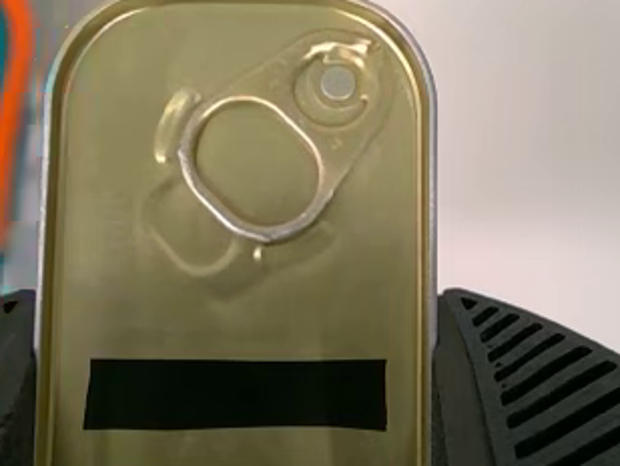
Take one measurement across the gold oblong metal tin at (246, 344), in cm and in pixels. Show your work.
True span ≈ 5.7 cm
Opposite edges: (38, 340), (429, 349)
Apparent span = √((429 − 38)² + (349 − 340)²) = 391 px
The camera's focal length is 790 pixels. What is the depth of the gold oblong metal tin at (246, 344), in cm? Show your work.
Depth = focal length × true span ÷ apparent span = 790 × 5.7 ÷ 391 = 11.5 cm
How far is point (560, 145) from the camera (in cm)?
34.7
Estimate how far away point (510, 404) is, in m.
0.10
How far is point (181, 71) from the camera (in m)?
0.12
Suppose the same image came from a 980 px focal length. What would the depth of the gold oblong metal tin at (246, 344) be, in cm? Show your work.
Depth = focal length × true span ÷ apparent span = 980 × 5.7 ÷ 391 = 14.3 cm
